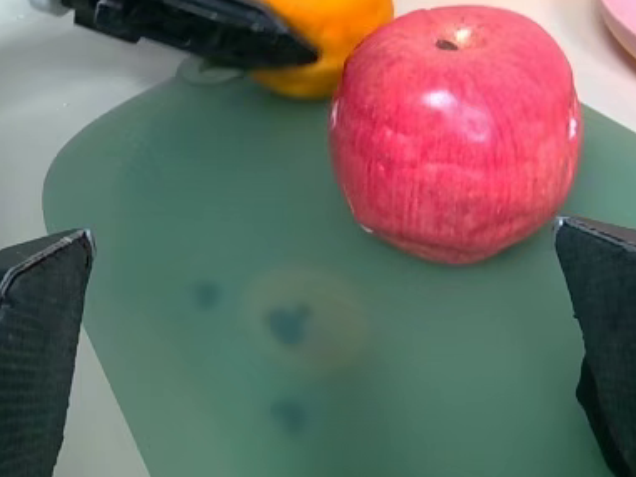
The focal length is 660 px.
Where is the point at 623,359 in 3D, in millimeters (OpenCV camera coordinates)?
(38, 15, 86)

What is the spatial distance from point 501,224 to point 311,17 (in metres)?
0.108

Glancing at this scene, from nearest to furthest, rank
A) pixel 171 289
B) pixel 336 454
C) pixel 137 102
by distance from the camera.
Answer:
pixel 336 454 < pixel 171 289 < pixel 137 102

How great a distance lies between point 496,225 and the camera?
0.196 metres

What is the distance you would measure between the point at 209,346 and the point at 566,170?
121mm

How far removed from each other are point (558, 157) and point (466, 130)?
0.106ft

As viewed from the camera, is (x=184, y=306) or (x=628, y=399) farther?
(x=184, y=306)

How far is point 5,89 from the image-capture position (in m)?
0.330

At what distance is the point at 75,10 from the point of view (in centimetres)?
24.8

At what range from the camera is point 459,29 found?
19.2 centimetres

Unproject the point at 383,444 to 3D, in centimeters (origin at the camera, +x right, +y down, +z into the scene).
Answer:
(1.7, 5.5, 18.1)

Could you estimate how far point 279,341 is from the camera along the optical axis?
20.7 centimetres

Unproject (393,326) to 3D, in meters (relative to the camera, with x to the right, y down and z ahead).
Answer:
(0.023, 0.027, 0.208)

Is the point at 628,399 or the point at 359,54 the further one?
the point at 359,54

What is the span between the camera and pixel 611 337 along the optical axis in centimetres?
8.9

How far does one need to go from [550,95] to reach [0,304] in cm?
16.3

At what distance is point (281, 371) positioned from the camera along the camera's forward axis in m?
0.200

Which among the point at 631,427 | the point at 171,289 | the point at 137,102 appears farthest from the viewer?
the point at 137,102

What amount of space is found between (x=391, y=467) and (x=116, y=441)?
79mm

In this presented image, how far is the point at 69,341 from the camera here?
3.42 inches

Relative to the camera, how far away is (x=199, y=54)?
0.249 metres

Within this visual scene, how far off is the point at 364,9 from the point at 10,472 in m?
0.223

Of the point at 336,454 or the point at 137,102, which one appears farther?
the point at 137,102
